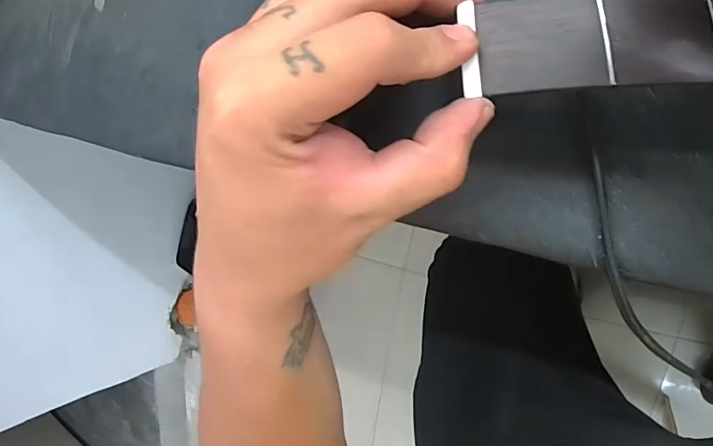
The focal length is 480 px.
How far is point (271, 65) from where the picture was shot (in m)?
0.133

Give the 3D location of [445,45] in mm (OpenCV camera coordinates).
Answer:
(28, -60, 152)

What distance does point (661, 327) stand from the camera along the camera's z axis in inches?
32.68

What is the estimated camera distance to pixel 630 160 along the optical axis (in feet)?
0.614

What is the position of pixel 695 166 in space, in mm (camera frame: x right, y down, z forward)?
(150, -27, 174)

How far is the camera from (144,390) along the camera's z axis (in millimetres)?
1207

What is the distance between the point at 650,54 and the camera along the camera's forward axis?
0.519 ft

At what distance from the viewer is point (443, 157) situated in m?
0.158

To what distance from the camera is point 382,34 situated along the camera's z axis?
13.4 centimetres

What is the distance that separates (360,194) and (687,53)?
14.4 cm

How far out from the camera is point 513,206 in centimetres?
21.3

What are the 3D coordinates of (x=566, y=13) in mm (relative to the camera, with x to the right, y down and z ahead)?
(73, -79, 152)

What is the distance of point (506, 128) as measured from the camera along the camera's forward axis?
21.3 centimetres
